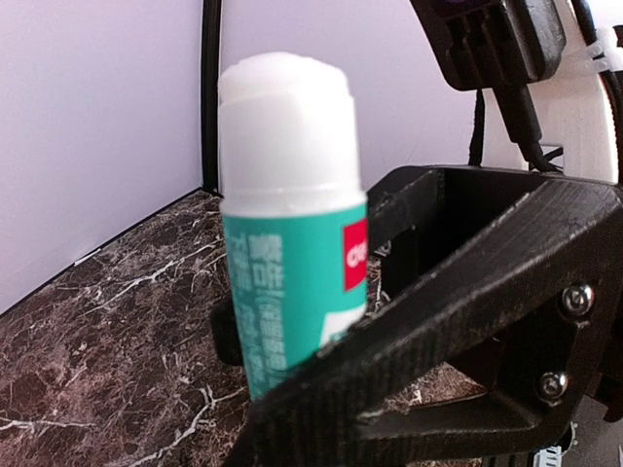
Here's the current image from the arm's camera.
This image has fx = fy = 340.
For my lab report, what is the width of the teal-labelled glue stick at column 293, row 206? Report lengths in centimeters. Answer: around 2.1 centimeters
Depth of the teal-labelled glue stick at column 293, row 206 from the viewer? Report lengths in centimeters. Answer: around 4.3 centimeters
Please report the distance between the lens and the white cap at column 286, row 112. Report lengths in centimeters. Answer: around 4.0 centimeters
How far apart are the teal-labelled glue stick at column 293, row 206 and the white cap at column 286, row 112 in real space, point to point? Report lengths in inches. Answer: around 0.5 inches
